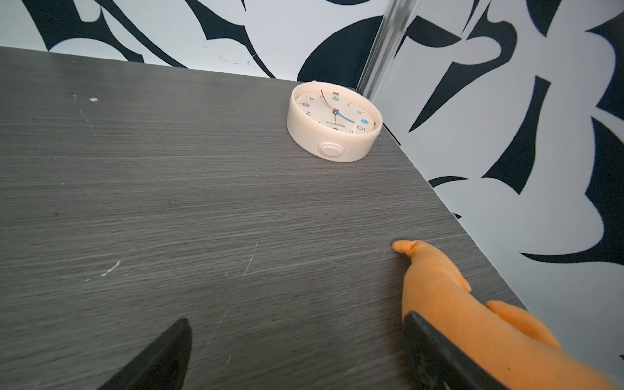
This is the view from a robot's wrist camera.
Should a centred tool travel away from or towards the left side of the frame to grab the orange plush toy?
away from
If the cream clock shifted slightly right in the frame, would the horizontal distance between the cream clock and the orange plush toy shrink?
yes
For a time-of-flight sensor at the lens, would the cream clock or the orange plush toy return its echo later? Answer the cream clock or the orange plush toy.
the cream clock
